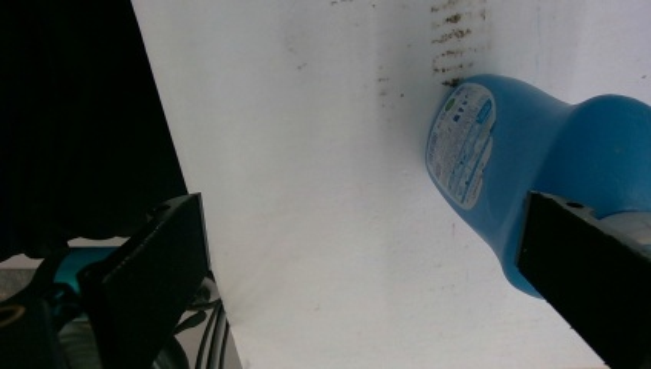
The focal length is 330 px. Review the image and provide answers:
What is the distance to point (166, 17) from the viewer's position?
0.255 meters

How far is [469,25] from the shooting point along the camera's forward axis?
24.2 centimetres

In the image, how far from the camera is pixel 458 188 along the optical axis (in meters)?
0.195

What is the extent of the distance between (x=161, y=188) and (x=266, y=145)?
0.119 m

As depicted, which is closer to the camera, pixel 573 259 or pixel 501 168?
pixel 573 259

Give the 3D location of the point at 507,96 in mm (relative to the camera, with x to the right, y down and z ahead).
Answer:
(101, -49, 182)

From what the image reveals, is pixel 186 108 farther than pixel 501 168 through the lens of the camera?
Yes

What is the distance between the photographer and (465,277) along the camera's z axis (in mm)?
318

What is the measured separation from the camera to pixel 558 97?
0.255 meters

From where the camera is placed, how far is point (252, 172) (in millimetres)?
295

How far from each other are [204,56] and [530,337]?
407mm

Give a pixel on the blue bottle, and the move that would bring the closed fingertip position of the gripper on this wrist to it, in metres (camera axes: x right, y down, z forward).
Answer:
[530,154], offset (0.075, -0.021, 0.023)

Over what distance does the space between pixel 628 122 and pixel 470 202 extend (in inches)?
2.96

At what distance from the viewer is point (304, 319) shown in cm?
35.0

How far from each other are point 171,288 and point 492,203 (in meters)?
0.139

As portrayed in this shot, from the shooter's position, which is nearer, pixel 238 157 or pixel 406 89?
pixel 406 89

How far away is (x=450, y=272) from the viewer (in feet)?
1.042

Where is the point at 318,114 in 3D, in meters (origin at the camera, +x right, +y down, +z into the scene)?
(-0.004, -0.058, 0.273)
